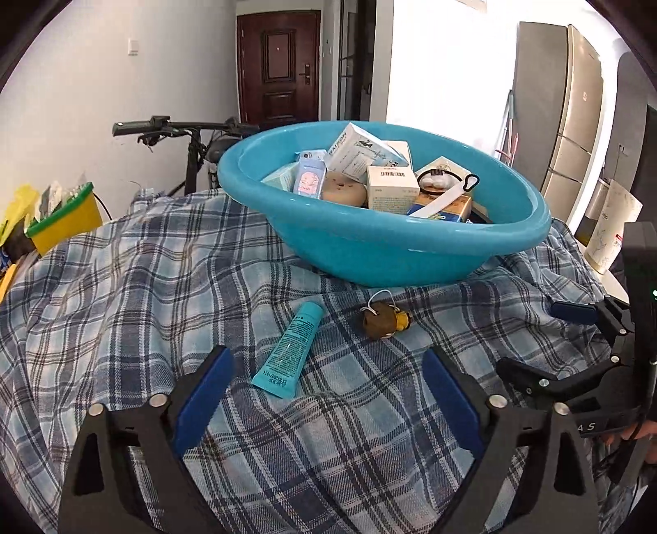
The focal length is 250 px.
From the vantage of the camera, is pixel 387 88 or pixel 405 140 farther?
pixel 387 88

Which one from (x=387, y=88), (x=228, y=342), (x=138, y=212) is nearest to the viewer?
(x=228, y=342)

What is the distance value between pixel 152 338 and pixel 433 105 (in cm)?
164.7

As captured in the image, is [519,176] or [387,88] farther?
[387,88]

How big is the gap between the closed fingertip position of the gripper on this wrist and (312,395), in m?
0.038

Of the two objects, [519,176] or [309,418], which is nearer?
[309,418]

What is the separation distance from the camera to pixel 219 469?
10.2 centimetres

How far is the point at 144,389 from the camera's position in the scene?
121mm

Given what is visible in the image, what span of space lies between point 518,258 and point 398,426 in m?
0.220

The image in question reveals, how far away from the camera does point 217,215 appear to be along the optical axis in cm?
29.5

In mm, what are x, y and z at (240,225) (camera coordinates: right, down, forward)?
(-108, -64, 294)

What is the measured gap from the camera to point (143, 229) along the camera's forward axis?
23.9 centimetres

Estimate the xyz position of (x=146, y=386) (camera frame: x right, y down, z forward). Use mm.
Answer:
(-120, 72, 123)

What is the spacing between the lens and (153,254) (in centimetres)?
22.3

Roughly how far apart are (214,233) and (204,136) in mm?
512

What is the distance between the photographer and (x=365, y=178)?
0.281 meters

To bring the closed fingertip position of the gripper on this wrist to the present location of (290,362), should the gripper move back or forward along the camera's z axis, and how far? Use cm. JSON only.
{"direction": "forward", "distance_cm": 2.5}

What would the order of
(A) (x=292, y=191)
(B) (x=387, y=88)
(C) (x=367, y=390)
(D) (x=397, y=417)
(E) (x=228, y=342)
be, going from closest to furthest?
(D) (x=397, y=417) < (C) (x=367, y=390) < (E) (x=228, y=342) < (A) (x=292, y=191) < (B) (x=387, y=88)

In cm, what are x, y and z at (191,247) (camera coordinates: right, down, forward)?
(-15.3, -3.4, 25.3)

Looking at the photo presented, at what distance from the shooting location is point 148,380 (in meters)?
0.126

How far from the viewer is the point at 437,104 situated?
45.16 inches

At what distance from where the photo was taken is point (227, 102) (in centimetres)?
237.0

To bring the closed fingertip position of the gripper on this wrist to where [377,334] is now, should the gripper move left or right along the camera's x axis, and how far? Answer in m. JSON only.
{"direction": "right", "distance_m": 0.035}

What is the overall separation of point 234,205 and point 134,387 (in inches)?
10.01

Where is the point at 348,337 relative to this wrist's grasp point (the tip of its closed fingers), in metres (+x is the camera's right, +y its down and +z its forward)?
(0.015, 0.009, 0.052)

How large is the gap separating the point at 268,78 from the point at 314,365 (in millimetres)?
4091

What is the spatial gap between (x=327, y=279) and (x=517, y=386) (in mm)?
177
